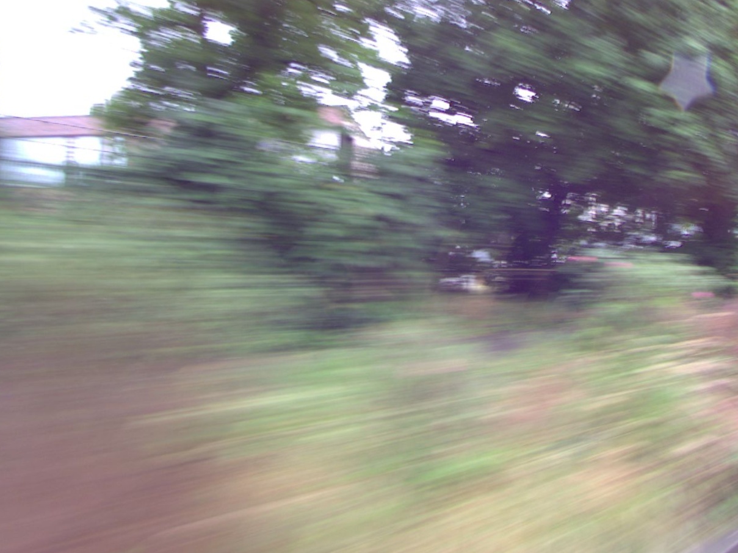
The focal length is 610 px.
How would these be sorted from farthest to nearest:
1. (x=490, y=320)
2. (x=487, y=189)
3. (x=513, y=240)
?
1. (x=513, y=240)
2. (x=487, y=189)
3. (x=490, y=320)

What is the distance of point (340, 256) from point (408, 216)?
949 mm

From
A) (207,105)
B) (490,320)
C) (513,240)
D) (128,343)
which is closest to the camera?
(128,343)

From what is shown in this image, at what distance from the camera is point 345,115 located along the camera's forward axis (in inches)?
269

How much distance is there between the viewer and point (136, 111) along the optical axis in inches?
538

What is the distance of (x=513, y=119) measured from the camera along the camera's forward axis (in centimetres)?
769

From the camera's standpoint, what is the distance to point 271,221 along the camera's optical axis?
6937 millimetres

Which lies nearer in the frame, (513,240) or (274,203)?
(274,203)

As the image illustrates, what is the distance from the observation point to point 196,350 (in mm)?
6285

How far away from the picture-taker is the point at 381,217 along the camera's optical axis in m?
6.98

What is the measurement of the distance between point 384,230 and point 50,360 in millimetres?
3433

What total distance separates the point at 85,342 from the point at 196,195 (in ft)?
5.61

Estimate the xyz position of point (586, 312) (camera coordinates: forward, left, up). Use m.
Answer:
(5.38, -1.99, -0.32)

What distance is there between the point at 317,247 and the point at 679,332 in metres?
3.87

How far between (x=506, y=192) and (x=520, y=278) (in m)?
4.97

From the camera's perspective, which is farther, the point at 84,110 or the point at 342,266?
the point at 84,110

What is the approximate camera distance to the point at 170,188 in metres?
6.49

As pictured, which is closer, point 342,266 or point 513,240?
point 342,266

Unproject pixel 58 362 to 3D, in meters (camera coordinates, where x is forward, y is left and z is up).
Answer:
(5.83, 2.77, -0.74)

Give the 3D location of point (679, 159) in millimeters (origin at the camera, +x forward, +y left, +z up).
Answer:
(7031, -3802, 1380)

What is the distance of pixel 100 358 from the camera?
19.3 ft

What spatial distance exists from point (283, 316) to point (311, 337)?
39cm

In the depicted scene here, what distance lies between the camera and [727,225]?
12.0 m
